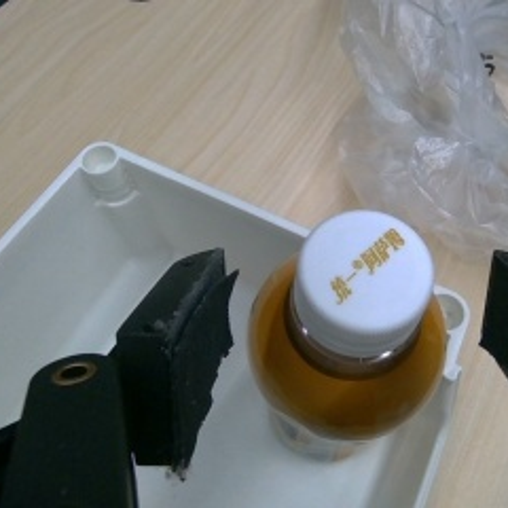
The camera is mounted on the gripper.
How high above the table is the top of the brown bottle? It reaches 0.170 m.
